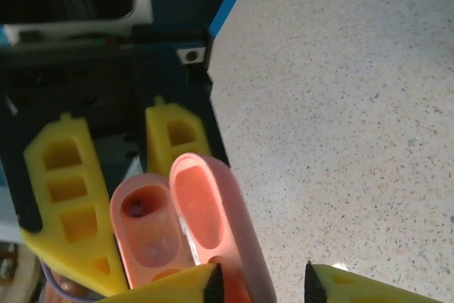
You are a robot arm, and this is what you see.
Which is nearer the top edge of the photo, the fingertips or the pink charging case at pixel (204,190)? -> the pink charging case at pixel (204,190)
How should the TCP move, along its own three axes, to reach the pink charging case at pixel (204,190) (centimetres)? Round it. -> 2 centimetres left, 2 centimetres up and 1 centimetre forward
